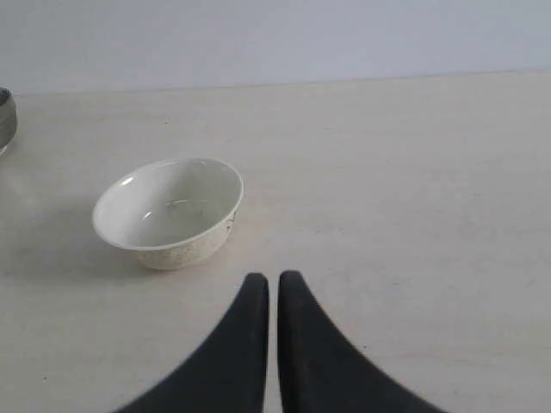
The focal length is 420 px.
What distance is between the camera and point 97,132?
0.590 m

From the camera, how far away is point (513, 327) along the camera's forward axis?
0.946 ft

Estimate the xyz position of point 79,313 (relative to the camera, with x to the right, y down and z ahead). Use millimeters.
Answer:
(-152, 97, 335)

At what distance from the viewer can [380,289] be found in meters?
0.325

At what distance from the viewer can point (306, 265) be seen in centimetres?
35.2

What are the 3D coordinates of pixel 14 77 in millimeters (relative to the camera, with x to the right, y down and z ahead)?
(-421, -181, 693)

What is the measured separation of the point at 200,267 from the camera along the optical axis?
0.362 metres

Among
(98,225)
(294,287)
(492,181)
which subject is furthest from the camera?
(492,181)

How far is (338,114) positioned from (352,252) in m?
0.260

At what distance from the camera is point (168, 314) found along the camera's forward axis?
326mm

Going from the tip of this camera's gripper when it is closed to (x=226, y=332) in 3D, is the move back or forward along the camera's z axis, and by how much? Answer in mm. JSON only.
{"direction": "back", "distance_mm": 37}

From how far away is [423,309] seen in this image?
307 mm

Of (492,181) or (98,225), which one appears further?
(492,181)

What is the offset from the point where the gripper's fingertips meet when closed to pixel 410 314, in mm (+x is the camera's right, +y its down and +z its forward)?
(97, 57, 184)

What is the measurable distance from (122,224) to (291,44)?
0.382m

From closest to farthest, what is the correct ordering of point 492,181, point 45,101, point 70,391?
point 70,391
point 492,181
point 45,101

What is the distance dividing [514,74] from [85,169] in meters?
0.597

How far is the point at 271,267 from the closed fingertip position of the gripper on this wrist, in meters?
0.236

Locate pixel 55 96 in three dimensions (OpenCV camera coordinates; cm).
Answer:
(-36.5, -15.5, 71.4)

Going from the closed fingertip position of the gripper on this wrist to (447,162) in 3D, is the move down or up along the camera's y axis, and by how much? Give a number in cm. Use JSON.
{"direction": "up", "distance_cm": 6.1}

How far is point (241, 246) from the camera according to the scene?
1.240ft

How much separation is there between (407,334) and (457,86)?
42.8 cm

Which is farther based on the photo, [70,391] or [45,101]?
[45,101]

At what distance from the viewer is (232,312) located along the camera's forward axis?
0.296 ft

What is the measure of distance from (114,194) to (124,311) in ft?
0.344

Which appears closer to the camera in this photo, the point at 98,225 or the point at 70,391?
the point at 70,391

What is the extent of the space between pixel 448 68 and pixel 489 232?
35.0cm
